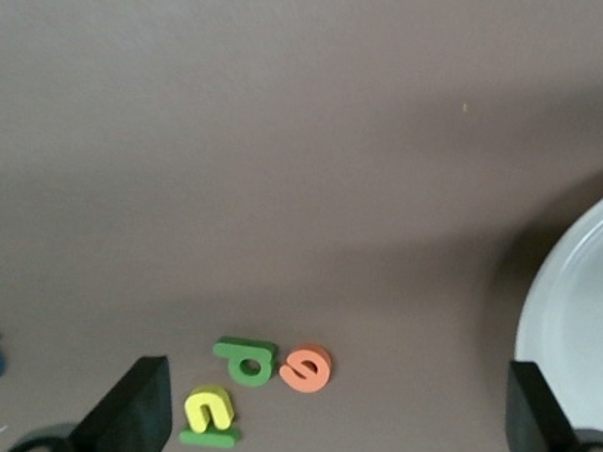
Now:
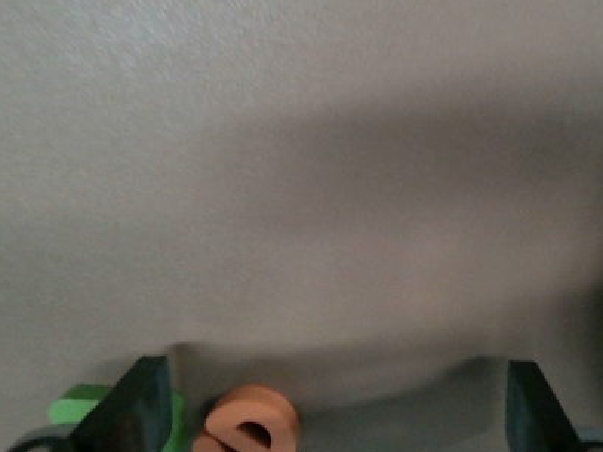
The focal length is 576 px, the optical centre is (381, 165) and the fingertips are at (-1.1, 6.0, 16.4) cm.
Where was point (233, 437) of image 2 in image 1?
[299, 367]
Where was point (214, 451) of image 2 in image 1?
[290, 373]
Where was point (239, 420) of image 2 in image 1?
[302, 359]
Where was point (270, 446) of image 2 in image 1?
[317, 372]
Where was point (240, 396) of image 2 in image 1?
[303, 348]
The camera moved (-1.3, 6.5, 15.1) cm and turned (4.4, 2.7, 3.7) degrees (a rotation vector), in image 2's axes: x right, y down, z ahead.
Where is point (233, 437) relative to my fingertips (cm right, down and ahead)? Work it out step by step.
Match in image 1: (299, 367)
Lens distortion: small
Corrected for the turn = (299, 367) rotated by (-4.4, -2.7, -3.7) degrees = (283, 426)
Disparity in x = 283 - 233 = 50 px
Pixels from centre = 283 - 381 = -98 px
Depth = (focal length · move right - pixels from centre · move ahead) / disparity = (576 · (-1.3) - (-98) · 15.1) / 50 = (-748.8 - (-1479.8)) / 50 = 731 / 50 = 14.6 cm
Right of the camera = (x - centre x) · depth / focal length = (233 - 381) · 14.6 / 576 = -3.8 cm
Down from the camera = (y - centre y) · depth / focal length = (437 - 165) · 14.6 / 576 = 6.9 cm
From the fingertips = (right, down, depth) - fingertips = (-3.8, 6.9, 14.6) - (-1.1, 6.0, 16.4) = (-2.7, 0.9, -1.8) cm
Between the fingers? maybe
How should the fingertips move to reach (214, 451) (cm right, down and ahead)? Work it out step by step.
Match in image 1: (290, 373)
Lens distortion: small
Corrected for the turn = (290, 373) rotated by (-4.4, -2.7, -3.7) degrees = (274, 433)
Disparity in x = 274 - 214 = 60 px
Pixels from centre = 274 - 381 = -107 px
Depth = (focal length · move right - pixels from centre · move ahead) / disparity = (576 · (-1.3) - (-107) · 15.1) / 60 = (-748.8 - (-1615.7)) / 60 = 866.9 / 60 = 14.4 cm
Right of the camera = (x - centre x) · depth / focal length = (214 - 381) · 14.4 / 576 = -4.2 cm
Down from the camera = (y - centre y) · depth / focal length = (451 - 165) · 14.4 / 576 = 7.2 cm
From the fingertips = (right, down, depth) - fingertips = (-4.2, 7.2, 14.4) - (-1.1, 6.0, 16.4) = (-3.1, 1.2, -2.0) cm
Between the fingers? maybe
